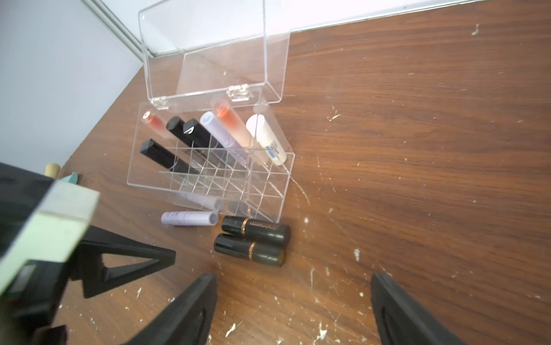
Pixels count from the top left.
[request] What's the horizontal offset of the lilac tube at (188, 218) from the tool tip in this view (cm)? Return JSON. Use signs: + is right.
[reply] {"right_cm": -12.7}
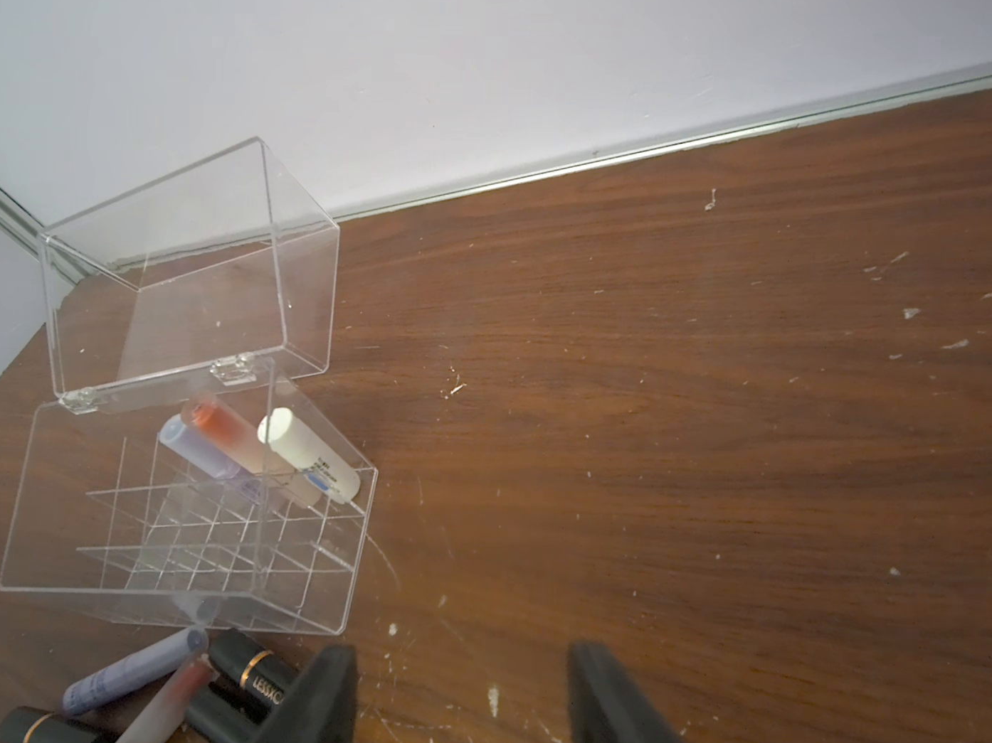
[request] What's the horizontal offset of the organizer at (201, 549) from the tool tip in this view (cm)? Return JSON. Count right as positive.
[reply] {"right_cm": -15.9}
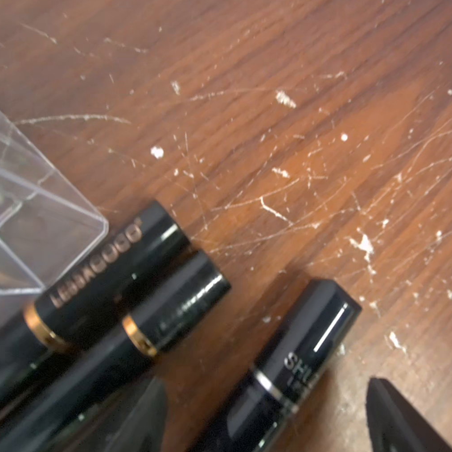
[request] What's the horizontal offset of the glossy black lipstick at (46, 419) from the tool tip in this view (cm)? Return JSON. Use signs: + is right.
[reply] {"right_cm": -6.4}
